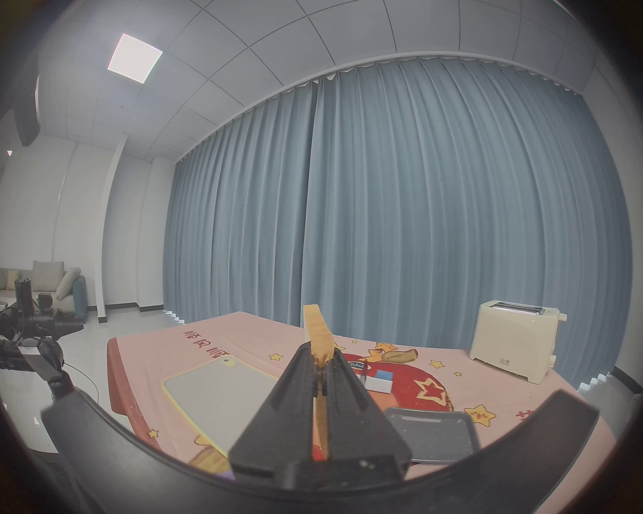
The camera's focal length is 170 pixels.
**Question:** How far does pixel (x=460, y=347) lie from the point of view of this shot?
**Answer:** About 771 millimeters

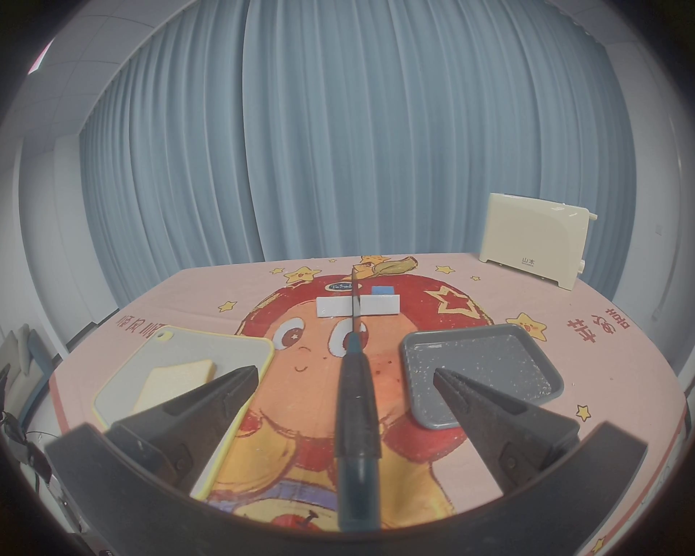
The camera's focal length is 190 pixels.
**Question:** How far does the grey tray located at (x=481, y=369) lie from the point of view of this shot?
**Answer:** About 147 millimeters

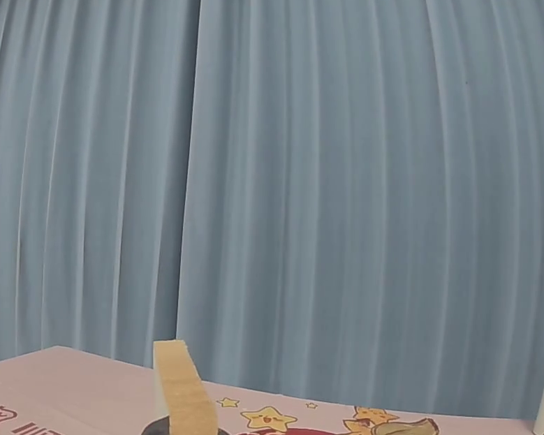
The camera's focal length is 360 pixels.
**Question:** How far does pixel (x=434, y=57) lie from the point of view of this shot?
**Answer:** About 1080 millimeters

